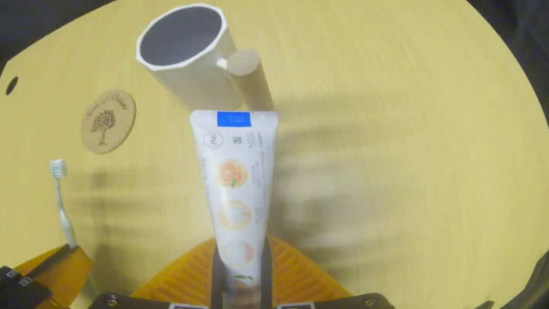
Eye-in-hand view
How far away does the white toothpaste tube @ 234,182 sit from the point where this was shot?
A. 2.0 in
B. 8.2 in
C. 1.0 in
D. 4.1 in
D. 4.1 in
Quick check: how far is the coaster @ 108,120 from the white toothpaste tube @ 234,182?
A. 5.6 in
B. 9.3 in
B. 9.3 in
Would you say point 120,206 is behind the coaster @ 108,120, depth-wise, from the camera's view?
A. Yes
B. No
B. No
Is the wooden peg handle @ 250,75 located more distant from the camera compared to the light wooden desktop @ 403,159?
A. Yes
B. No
B. No
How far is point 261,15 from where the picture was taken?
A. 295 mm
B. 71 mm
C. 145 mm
A. 295 mm
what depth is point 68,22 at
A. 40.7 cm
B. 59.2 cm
A. 40.7 cm
